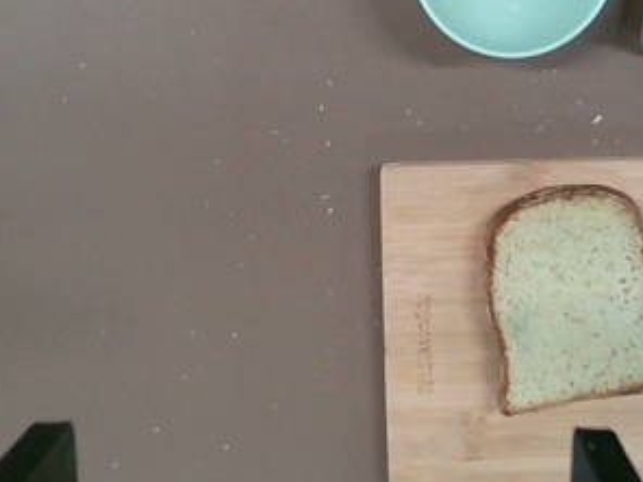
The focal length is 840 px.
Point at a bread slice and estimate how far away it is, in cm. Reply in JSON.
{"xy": [568, 268], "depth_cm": 54.8}
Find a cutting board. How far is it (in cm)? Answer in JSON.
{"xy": [457, 452], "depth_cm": 56.8}
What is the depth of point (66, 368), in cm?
57.8
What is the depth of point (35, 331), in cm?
57.4
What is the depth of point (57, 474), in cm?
14.2
